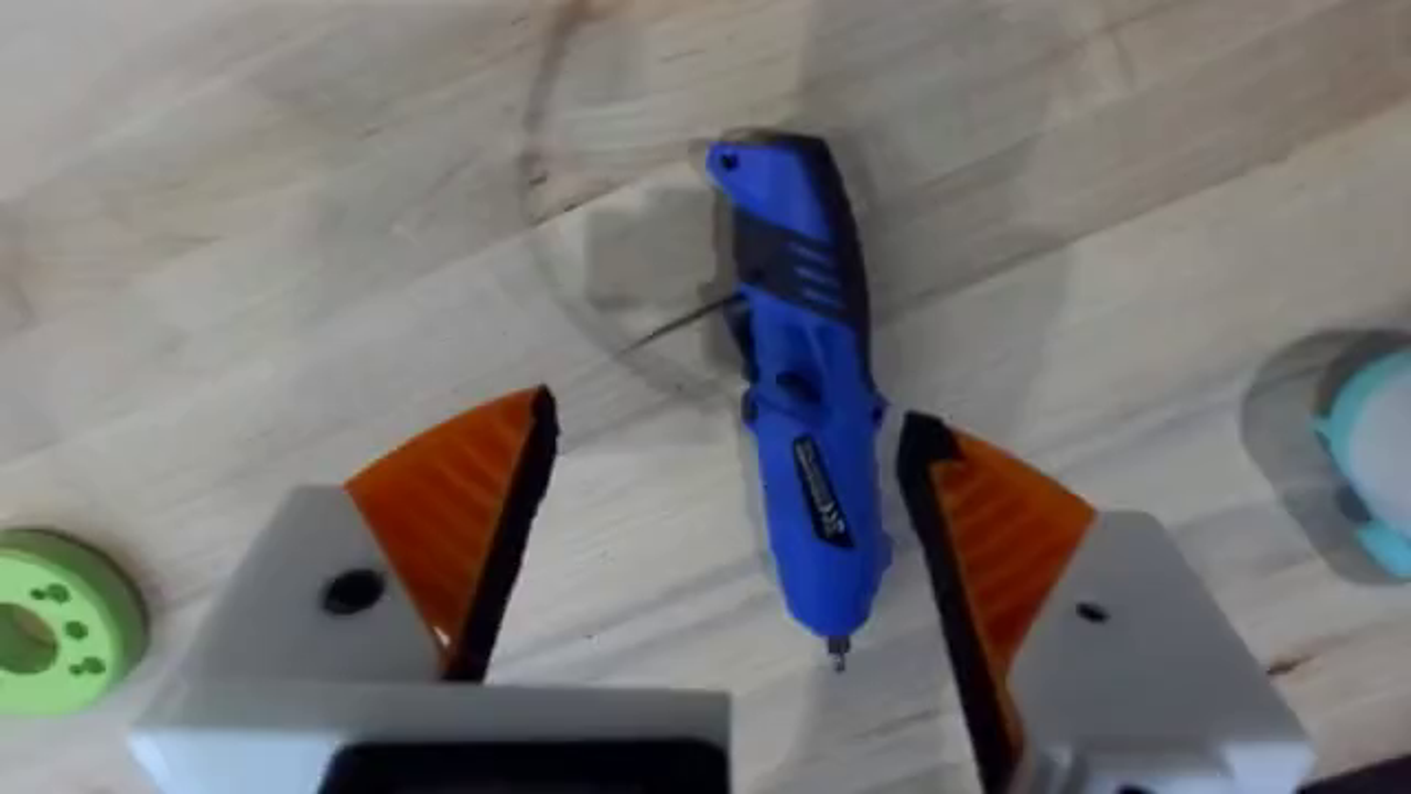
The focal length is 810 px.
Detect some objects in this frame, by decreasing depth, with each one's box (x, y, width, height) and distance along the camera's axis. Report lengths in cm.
1. green plastic disc: [0, 529, 148, 186]; 35.5 cm
2. blue electric screwdriver: [706, 132, 185, 538]; 29.0 cm

